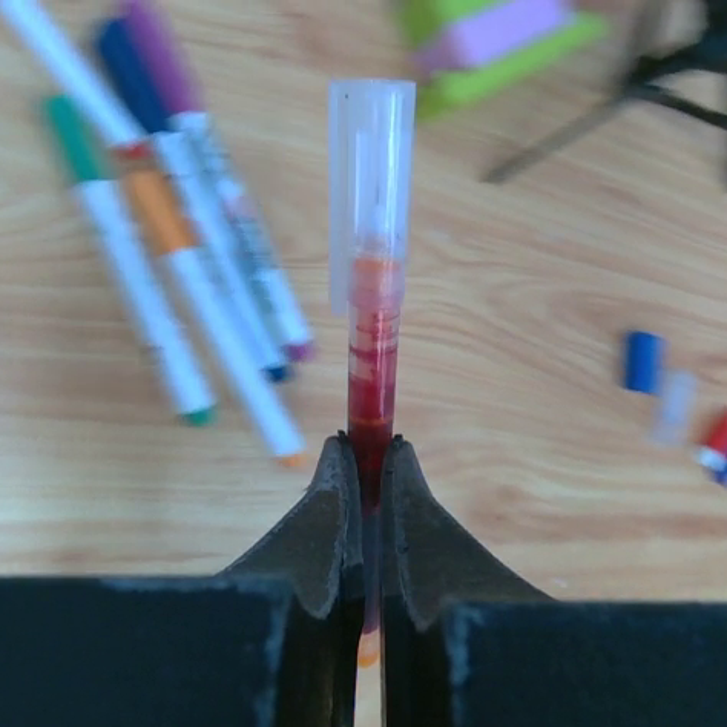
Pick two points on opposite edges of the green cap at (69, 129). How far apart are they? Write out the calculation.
Physical size ≈ 3.0 cm
Edges: (54, 97), (93, 180)
Size in pixels = √((93 - 54)² + (180 - 97)²) = 92 px
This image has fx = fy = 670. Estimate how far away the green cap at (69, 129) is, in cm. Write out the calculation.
Depth = focal length · physical size / size in pixels = 670 · 3.0 / 92 = 21.8 cm
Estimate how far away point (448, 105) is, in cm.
27.3
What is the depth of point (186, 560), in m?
0.250
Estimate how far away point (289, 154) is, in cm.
26.9
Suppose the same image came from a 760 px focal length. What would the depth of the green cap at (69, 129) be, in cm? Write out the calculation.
Depth = focal length · physical size / size in pixels = 760 · 3.0 / 92 = 24.8 cm
